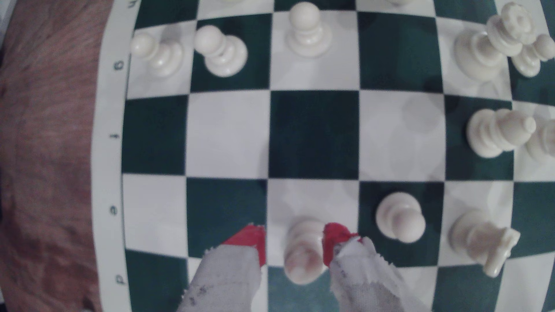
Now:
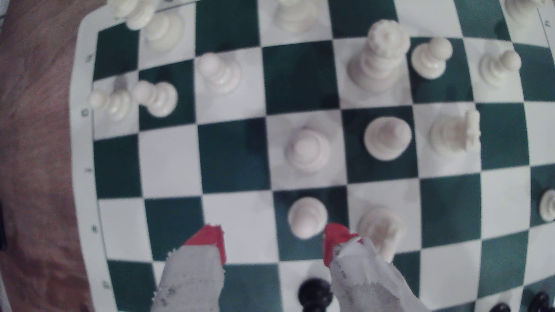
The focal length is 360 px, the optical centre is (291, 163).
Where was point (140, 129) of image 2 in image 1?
[192, 90]
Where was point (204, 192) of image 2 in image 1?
[270, 176]
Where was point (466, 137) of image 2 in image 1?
out of view
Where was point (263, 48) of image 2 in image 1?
[358, 13]
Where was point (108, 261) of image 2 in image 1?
[126, 251]
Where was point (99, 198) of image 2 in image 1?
[124, 171]
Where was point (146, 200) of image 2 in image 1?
[188, 179]
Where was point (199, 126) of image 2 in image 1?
[272, 92]
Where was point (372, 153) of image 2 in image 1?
[474, 148]
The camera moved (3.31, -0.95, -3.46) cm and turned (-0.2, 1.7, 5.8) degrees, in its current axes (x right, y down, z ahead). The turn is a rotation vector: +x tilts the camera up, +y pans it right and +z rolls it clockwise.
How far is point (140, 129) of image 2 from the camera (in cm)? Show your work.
Match in image 1: (192, 90)
Lens distortion: too large to triangulate
Depth ≈ 18.6 cm
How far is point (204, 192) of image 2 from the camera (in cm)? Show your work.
Match in image 1: (270, 176)
Lens distortion: small
Corrected for the turn = (270, 176) rotated by (0.2, -1.7, -5.8) degrees = (261, 177)
Shift in x = 261 - 204 = 57 px
Pixels from centre = 261 - 291 = -30 px
Depth = (focal length * move right - pixels from centre * move ahead) / shift = (360 * 3.31 - (-30) * (-3.46)) / 57 = (1191.6 - 103.8) / 57 = 1087.8 / 57 = 19.1 cm
